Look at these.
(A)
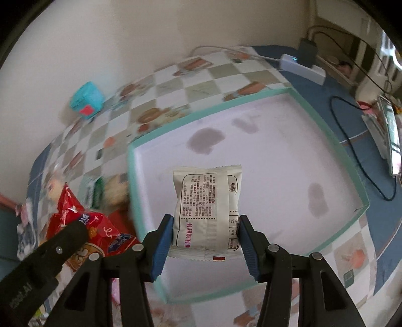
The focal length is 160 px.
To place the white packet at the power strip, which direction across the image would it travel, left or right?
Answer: right
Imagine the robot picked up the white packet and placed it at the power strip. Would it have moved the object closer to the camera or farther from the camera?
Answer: farther
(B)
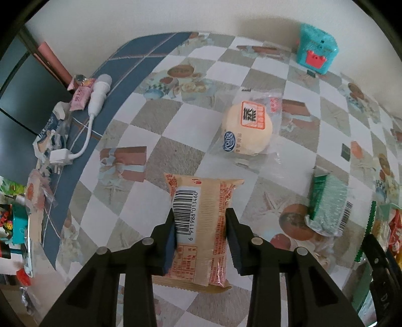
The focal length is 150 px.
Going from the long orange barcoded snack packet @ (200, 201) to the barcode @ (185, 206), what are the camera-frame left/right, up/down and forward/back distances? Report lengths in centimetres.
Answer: left 1.0 / down 0.3 / back 0.1
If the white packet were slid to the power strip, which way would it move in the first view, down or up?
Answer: up
